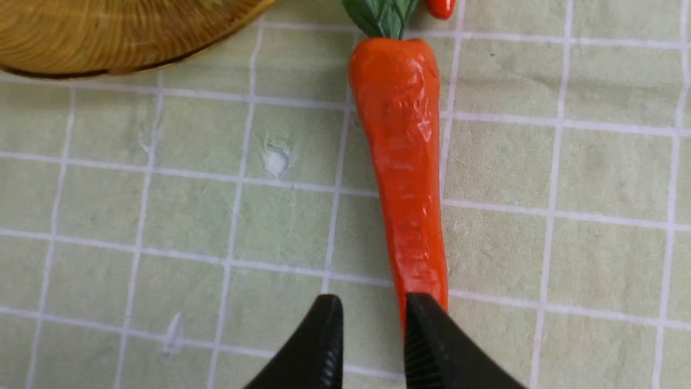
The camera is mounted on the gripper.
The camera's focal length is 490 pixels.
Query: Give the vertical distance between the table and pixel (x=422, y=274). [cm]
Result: 2.2 centimeters.
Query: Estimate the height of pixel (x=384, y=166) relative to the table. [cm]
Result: 3.0 centimeters.
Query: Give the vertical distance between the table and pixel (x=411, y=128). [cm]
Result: 3.6 centimeters.
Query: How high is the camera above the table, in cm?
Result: 23.0 centimeters.
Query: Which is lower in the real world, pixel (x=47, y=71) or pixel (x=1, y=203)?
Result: Pixel (x=1, y=203).
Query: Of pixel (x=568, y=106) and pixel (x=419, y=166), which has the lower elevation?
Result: Pixel (x=568, y=106).
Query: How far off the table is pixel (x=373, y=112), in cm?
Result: 3.5 centimeters.
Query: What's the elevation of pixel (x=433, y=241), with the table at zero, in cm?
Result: 2.3 centimeters.
